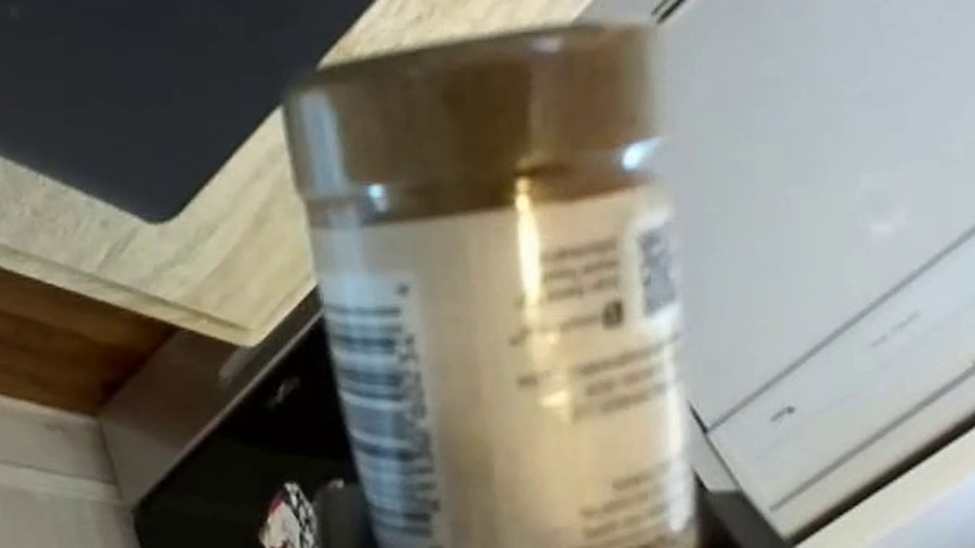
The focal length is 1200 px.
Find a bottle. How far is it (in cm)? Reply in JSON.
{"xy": [475, 144], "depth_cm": 12.4}
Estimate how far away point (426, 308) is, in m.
0.131
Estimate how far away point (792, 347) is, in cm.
127.3
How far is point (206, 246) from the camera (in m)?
0.532
